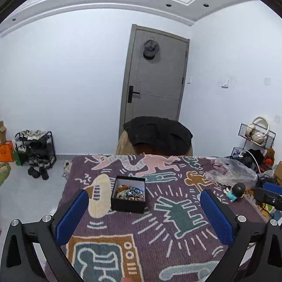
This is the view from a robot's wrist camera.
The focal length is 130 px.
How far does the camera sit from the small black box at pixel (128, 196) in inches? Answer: roughly 16.0 inches
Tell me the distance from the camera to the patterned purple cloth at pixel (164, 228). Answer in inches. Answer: roughly 12.9 inches
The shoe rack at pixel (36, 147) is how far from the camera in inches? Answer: roughly 57.8 inches
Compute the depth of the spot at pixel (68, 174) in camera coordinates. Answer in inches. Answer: roughly 21.5 inches
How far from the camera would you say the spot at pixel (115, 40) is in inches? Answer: roughly 54.5 inches
